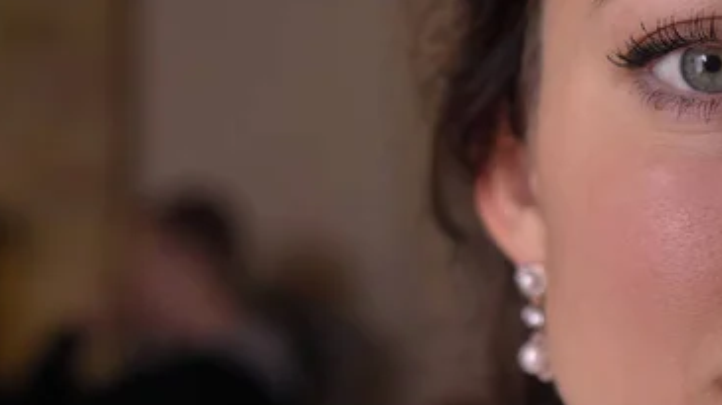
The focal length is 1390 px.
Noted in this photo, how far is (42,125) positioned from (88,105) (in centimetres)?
13

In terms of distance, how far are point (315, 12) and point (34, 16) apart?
2.38 ft

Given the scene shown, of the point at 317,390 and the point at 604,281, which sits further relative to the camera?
the point at 317,390

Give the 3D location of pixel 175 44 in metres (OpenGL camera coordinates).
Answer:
(-0.48, 0.41, -3.58)

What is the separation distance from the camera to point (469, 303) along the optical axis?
3.36ft

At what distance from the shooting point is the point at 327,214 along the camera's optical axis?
143 inches

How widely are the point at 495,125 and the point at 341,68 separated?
2.79 meters

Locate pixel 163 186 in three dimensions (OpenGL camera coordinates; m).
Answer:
(-0.51, 0.04, -3.58)

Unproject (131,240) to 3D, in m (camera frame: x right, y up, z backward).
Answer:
(-0.58, -0.10, -3.54)

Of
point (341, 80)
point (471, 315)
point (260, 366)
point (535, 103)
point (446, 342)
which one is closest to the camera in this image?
point (535, 103)

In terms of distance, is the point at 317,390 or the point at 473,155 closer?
the point at 473,155

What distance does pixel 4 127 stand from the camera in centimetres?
360

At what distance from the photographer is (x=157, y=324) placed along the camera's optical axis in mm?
3258

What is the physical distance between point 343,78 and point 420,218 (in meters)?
2.47

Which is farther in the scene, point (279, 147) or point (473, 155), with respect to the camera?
point (279, 147)

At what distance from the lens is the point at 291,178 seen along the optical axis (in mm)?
3627

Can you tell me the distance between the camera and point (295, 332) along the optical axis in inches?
134

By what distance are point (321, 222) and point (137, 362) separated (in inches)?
26.0

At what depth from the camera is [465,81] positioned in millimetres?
848

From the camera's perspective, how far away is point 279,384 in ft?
10.0

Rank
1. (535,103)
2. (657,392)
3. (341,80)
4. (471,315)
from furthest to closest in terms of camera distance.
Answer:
(341,80)
(471,315)
(535,103)
(657,392)

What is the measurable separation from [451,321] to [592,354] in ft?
2.47

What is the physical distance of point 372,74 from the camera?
11.7 feet
